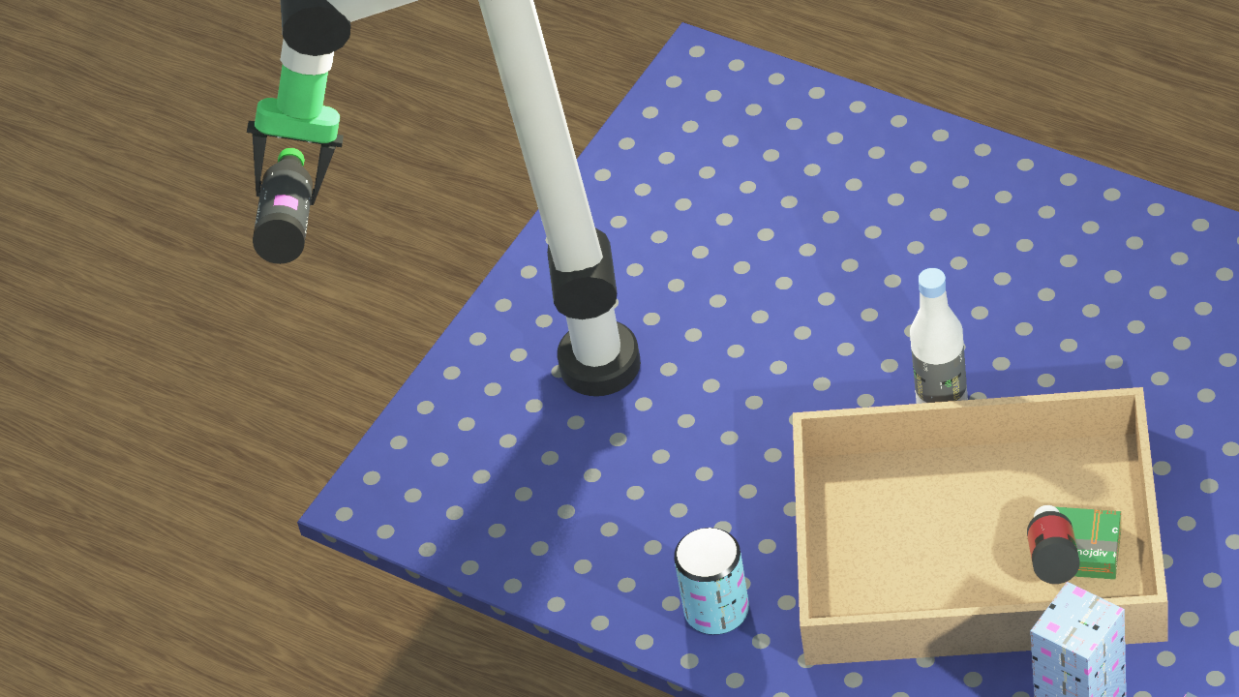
The z-distance from the camera to the surface at x=825, y=549 is 408 cm.
Relative to the camera, the can at x=711, y=581 sits at a depth of 395 cm.
Relative to the camera, the bottle at x=937, y=345 sits at a depth of 407 cm.
Relative to the camera, the surface at x=838, y=424 sits at a depth of 412 cm.
A straight line from the bottle at x=937, y=345 to the can at x=711, y=581 would be 39 cm long.
